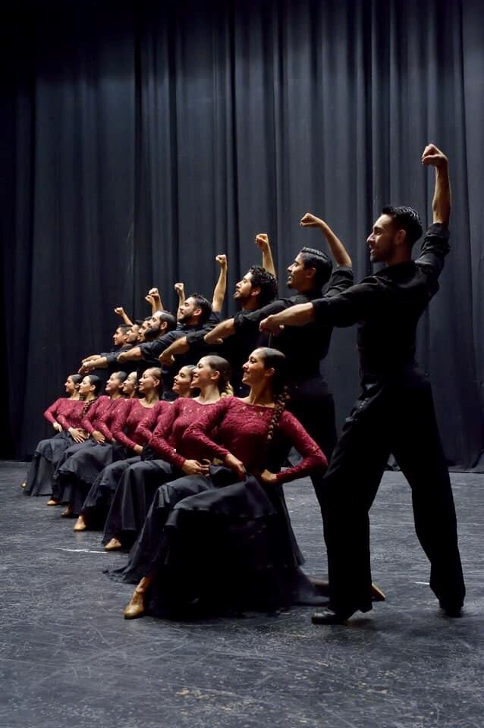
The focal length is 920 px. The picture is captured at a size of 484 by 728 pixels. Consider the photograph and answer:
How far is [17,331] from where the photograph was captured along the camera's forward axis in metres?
10.1

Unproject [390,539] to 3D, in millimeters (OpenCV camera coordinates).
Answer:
(806, 954, 4980)

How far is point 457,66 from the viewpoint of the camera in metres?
8.34

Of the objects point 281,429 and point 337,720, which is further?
point 281,429

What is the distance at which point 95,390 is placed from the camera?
714 centimetres

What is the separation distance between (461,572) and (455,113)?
232 inches

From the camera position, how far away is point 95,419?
6434mm

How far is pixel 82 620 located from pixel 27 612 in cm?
27

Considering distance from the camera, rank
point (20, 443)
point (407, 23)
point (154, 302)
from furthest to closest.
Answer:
1. point (20, 443)
2. point (407, 23)
3. point (154, 302)

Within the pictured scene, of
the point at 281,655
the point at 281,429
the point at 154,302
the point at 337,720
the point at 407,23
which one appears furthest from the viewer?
the point at 407,23

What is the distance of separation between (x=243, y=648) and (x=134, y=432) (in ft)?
8.52

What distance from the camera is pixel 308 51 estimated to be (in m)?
8.92

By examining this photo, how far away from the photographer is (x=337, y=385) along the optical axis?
862cm

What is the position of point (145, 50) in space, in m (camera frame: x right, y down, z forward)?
(-1.03, -3.33, 9.74)

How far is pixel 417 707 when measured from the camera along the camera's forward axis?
8.24 feet

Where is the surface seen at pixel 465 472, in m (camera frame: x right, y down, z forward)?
(1.96, 0.95, 8.05)

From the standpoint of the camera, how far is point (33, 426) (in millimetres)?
9992

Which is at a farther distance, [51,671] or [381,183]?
[381,183]

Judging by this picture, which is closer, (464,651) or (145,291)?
(464,651)

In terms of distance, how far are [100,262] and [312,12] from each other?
3366 mm

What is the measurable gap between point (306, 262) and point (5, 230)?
7171 millimetres

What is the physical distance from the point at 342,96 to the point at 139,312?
119 inches

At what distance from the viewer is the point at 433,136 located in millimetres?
8391
